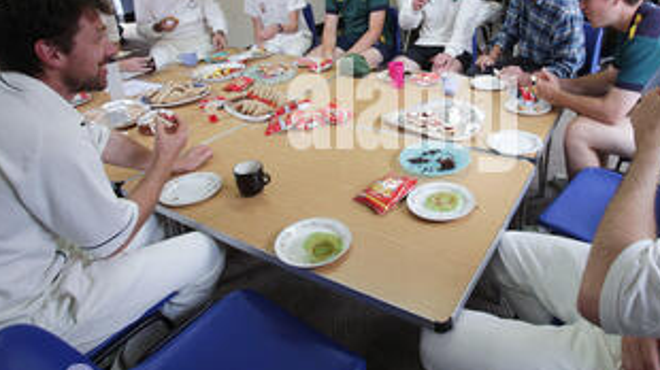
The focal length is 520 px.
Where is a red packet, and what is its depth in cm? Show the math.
Position in the image: (386, 192)
Opposite edges: (356, 200), (416, 179)
Span in pixels = √((416 - 356)² + (200 - 179)²) = 64 px
Real span ≈ 15.7 cm
Distance = focal length × real span / span in pixels = 520 × 15.7 / 64 = 127.6 cm
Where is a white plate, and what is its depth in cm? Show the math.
Position in the image: (437, 113)
Opposite edges: (384, 118), (484, 120)
Span in pixels = √((484 - 384)² + (120 - 118)²) = 100 px
Real span ≈ 32.1 cm
Distance = focal length × real span / span in pixels = 520 × 32.1 / 100 = 166.9 cm
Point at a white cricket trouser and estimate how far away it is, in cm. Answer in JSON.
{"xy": [548, 349], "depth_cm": 106.5}
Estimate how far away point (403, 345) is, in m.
1.643
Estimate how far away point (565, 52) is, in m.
2.159
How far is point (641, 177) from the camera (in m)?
0.987
